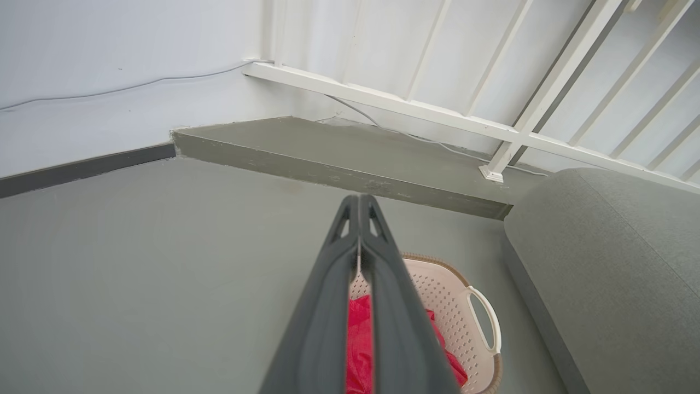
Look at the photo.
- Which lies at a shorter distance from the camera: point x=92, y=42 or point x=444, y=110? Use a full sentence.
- In the comparison between point x=92, y=42 and point x=444, y=110, the closer to the camera is point x=92, y=42.
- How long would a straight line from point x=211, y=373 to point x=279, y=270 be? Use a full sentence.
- distance from point x=211, y=373 to point x=279, y=270 is roughly 8.1 inches
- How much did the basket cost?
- I can't tell from the photo.
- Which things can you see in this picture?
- I can see a gripper, a basket with something inside it, a railing, a cable along the wall, a raised ledge, the floor and a large grey object on the right.
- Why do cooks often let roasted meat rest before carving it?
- Resting helps the meat hold on to its juices when it is cut.
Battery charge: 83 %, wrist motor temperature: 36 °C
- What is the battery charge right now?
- The battery charge is 83 %.
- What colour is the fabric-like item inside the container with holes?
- It is a bright pinkish red.
